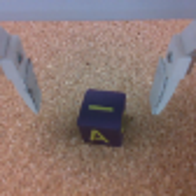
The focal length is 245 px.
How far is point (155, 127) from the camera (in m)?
0.22
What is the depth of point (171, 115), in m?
0.22
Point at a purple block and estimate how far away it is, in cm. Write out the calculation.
Pixel: (101, 120)
Edges: (99, 143), (103, 91)
Apparent size = sqrt((103 - 99)^2 + (143 - 91)^2) = 52 px
Real size ≈ 4.3 cm
Depth = focal length * real size / apparent size = 245 * 4.3 / 52 = 20.3 cm
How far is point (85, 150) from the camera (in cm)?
21.4
